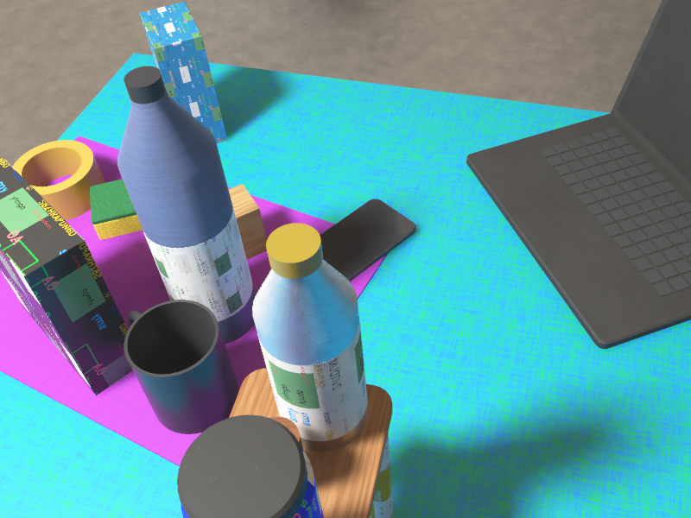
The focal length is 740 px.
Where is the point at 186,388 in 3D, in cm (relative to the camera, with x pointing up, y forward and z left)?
(-11.7, 67.1, 14.4)

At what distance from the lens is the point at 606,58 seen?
2286mm

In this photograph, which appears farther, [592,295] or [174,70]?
[174,70]

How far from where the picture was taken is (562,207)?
0.887 meters

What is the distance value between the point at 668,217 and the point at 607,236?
7.8 centimetres

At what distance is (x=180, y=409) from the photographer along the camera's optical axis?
69.5 centimetres

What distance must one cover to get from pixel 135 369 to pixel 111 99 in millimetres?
598

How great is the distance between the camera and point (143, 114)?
0.607 m

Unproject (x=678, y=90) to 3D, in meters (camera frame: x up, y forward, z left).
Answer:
(0.201, 0.885, -0.397)

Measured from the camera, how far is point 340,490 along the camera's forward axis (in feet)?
1.628

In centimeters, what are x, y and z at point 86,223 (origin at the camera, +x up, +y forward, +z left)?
(4.6, 94.3, 32.8)

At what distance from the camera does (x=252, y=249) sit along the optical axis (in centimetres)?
87.4

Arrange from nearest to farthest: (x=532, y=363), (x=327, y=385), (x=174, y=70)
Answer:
(x=327, y=385) → (x=532, y=363) → (x=174, y=70)

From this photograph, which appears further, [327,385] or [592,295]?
[592,295]

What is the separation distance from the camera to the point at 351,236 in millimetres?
881

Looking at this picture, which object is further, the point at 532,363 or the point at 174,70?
the point at 174,70

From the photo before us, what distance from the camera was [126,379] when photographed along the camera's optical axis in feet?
2.554

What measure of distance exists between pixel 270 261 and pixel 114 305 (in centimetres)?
36.4

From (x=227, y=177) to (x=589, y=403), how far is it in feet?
1.758

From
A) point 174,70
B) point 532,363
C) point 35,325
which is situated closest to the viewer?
point 532,363

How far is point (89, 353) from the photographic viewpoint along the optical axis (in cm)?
72.8

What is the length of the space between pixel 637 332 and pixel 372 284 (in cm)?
28.4

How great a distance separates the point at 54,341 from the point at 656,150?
0.745 m
